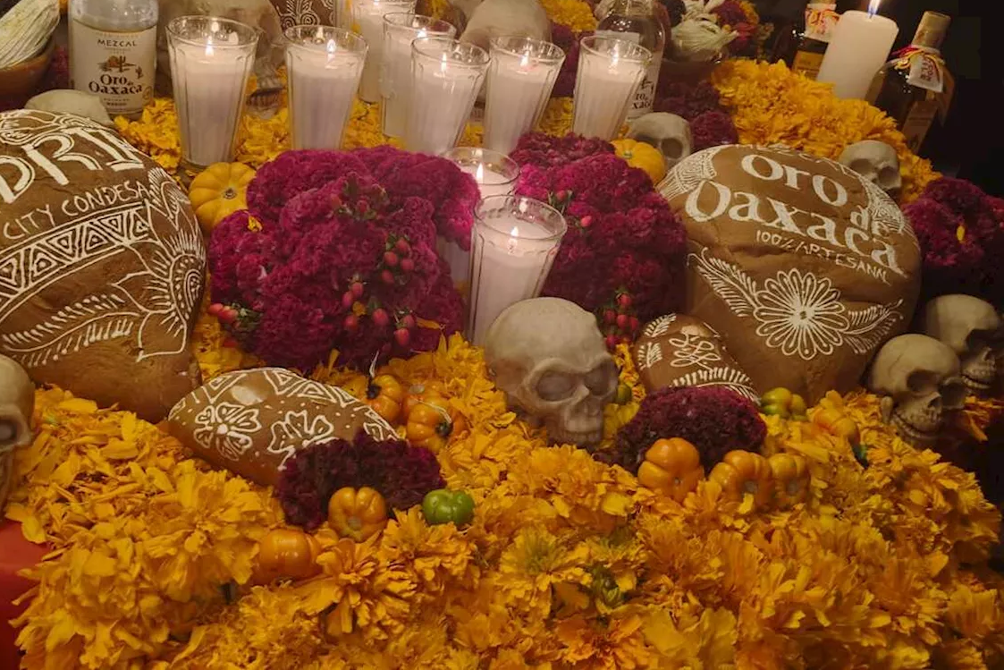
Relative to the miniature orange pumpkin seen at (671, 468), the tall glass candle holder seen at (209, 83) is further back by 0.24 m.
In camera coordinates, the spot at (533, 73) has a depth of 1.49 m.
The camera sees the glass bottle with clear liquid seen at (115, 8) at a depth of 1.39 m.
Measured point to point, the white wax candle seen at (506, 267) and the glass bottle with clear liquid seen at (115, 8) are 0.52 m apart.
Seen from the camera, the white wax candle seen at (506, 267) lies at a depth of 1.24 m.
